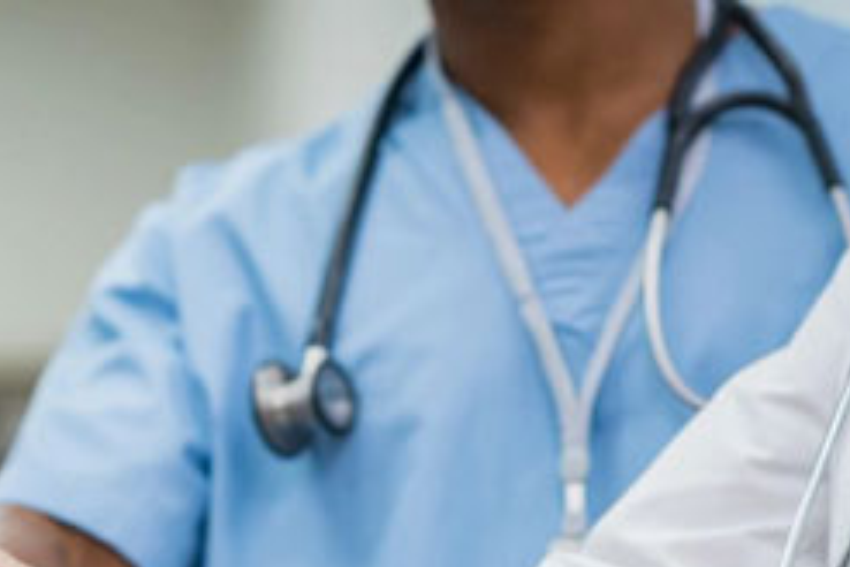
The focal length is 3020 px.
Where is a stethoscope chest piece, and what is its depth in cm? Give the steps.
Pixel: (302, 402)
Edges: (257, 423), (350, 382)
Size in the image = sqrt((350 - 257)**2 + (423 - 382)**2) = 102 px
Actual size ~ 4.7 cm
Distance from the camera = focal length * actual size / size in the image = 3020 * 4.7 / 102 = 139.2 cm
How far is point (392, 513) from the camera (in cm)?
138.8
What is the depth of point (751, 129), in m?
1.398
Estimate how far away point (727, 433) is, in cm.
122.9
